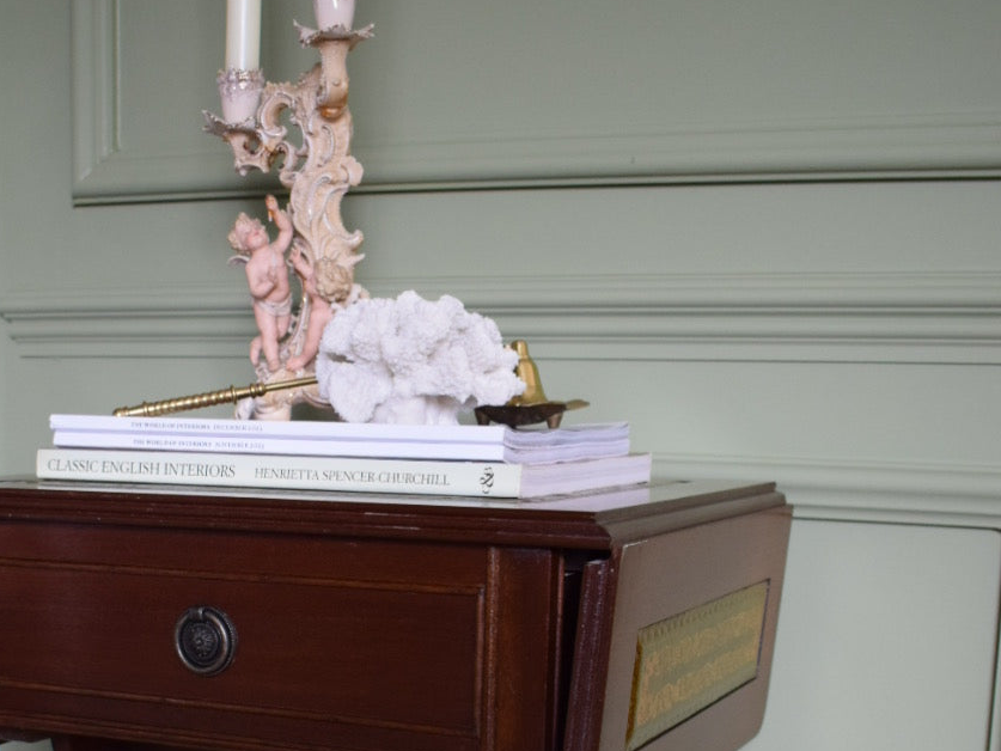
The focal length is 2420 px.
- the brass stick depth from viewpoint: 1.32 m
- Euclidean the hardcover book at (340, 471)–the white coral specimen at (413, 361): 0.07 m
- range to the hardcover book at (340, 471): 1.21 m
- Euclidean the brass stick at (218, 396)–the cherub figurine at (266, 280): 0.09 m
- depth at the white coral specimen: 1.23 m
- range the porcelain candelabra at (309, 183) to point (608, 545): 0.36 m
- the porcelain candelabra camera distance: 1.34 m
